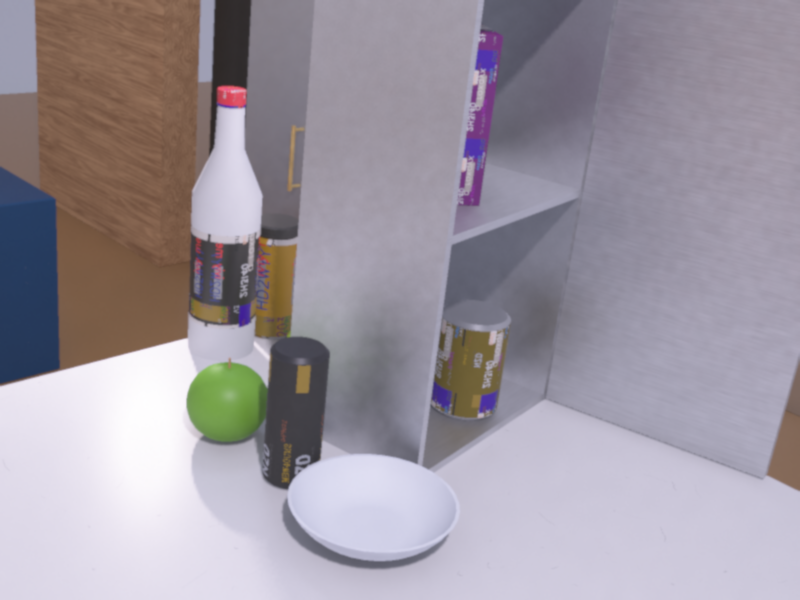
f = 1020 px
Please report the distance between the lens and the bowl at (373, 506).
Depth: 917mm.
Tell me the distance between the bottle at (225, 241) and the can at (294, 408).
I'd say 278mm.
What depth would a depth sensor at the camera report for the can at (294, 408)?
898mm or so.
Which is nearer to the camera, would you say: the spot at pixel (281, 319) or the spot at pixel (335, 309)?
I'd say the spot at pixel (335, 309).
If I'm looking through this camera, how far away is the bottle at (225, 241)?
Maybe 1105mm.
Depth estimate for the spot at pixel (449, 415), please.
The camera is 1072mm from the spot at pixel (449, 415).
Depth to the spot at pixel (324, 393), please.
I'd estimate 912mm.
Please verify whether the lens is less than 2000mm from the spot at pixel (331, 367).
yes
